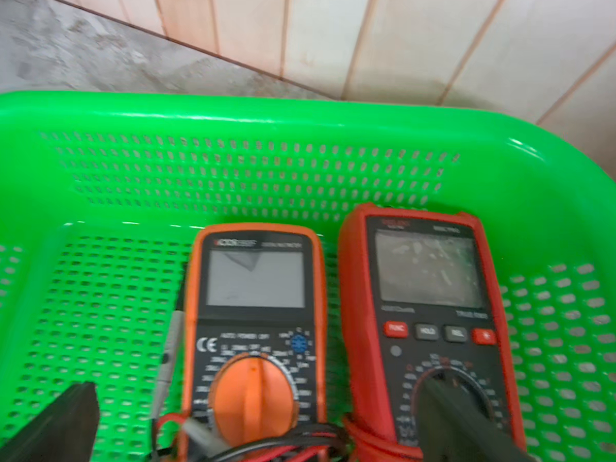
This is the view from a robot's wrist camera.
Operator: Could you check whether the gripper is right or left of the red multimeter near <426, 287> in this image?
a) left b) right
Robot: a
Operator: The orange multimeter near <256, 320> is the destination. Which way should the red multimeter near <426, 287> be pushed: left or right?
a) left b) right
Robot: a
